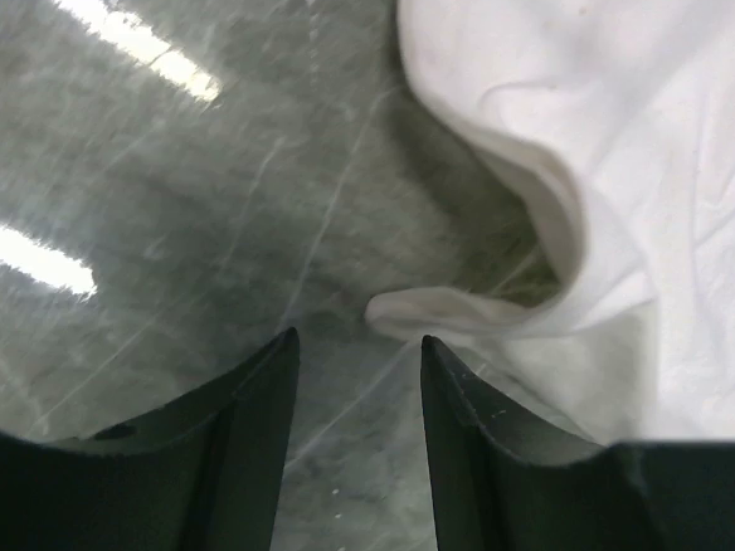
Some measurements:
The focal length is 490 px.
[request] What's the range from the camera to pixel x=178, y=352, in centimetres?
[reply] Its depth is about 14.1 centimetres.
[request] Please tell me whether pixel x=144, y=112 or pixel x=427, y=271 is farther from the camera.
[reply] That's pixel x=427, y=271.
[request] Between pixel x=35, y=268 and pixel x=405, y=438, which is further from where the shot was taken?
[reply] That's pixel x=405, y=438.
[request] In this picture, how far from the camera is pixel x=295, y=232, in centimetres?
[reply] The depth is 14.5 centimetres.
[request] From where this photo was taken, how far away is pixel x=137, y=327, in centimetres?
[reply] I'd estimate 13.5 centimetres.
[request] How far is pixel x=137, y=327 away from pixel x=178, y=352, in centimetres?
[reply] Roughly 1.3 centimetres.
